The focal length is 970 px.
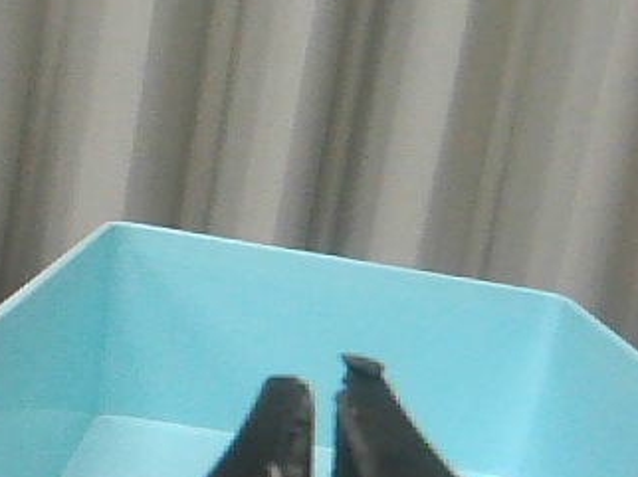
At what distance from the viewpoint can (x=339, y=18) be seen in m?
0.654

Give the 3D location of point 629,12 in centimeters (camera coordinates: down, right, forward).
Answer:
(-15.1, 20.7, 65.0)

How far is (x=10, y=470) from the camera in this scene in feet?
1.087

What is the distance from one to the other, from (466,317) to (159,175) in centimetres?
27.4

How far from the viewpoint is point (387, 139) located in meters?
0.675

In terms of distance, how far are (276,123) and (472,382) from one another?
9.83 inches

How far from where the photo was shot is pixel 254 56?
66.4 centimetres

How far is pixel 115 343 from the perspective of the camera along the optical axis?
0.484 meters

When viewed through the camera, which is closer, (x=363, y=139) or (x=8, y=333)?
(x=8, y=333)

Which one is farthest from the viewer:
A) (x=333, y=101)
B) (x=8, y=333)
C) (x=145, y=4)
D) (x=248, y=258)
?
(x=333, y=101)

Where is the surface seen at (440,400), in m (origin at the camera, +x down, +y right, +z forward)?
(0.081, 0.061, 0.489)

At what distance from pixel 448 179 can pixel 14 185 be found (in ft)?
0.986

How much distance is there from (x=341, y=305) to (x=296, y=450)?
39.5 centimetres

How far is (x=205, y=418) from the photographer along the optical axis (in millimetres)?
490

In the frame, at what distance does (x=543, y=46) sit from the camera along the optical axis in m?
0.680

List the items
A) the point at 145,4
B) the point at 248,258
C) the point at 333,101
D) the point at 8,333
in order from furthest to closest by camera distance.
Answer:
1. the point at 333,101
2. the point at 145,4
3. the point at 248,258
4. the point at 8,333

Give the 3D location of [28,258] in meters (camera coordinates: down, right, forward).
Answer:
(0.014, -0.203, 0.685)

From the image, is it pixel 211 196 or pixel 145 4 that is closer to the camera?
pixel 145 4

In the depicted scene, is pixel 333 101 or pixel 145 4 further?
pixel 333 101

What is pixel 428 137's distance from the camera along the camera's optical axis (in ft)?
2.146

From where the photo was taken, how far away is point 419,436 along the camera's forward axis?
0.093 meters

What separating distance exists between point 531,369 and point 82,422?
0.706 ft

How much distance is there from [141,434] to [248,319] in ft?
0.244
